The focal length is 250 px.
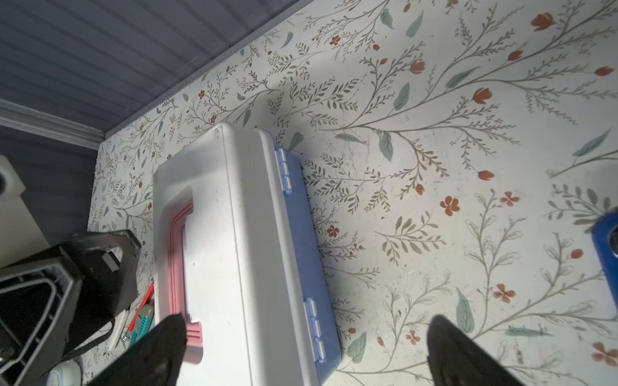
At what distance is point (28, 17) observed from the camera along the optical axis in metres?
0.415

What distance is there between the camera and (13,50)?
1.562ft

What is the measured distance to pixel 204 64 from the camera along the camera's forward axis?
549 millimetres

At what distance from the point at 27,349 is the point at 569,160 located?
38.8cm

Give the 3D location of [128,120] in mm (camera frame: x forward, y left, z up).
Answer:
(698, 516, 195)

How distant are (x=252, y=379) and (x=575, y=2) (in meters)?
0.395

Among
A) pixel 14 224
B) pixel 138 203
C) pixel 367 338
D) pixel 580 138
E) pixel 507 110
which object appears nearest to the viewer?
pixel 14 224

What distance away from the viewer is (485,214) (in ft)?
0.743

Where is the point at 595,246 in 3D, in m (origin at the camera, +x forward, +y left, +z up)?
(0.189, -0.215, -0.037)

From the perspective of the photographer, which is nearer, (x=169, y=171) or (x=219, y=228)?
(x=219, y=228)

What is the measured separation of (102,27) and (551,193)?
0.691 m

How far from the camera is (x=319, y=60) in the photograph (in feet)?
1.162

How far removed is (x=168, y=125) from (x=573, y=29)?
638 millimetres

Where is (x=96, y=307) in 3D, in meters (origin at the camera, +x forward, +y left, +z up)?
(0.188, 0.163, -0.082)

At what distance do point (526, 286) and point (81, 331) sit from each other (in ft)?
1.121

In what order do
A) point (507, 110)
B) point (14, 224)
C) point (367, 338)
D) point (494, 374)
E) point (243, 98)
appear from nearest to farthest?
point (494, 374), point (14, 224), point (507, 110), point (367, 338), point (243, 98)

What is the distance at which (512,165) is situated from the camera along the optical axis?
222mm

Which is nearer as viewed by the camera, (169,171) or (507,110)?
(507,110)

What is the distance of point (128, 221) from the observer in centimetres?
57.7

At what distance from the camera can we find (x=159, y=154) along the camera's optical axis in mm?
549

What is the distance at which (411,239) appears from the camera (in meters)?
0.255

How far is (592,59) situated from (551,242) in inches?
5.72

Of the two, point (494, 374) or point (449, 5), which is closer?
point (494, 374)
